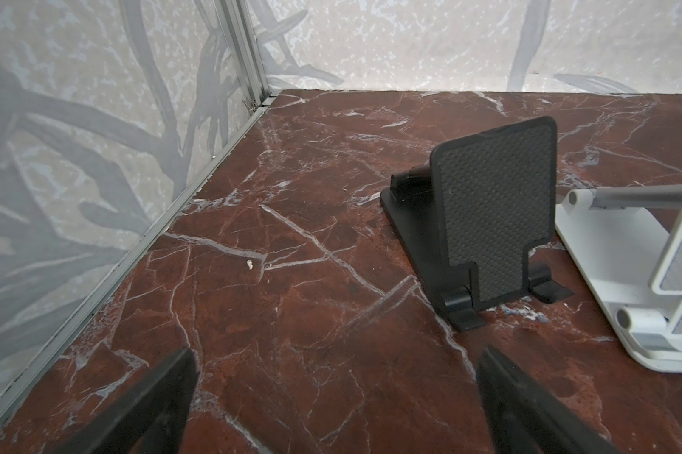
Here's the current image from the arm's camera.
The arm's lateral step to align the jaws with the black stand at (x=469, y=208) is 0.070m to the right.
The arm's lateral step to align the jaws with the white stand at (x=667, y=284) is 0.157m to the right.
Looking down the gripper's axis, the fingertips are behind the black stand at (x=469, y=208) by 0.068m.
The remaining forward travel before the fingers are even with the white stand at (x=667, y=284) is 0.040m.
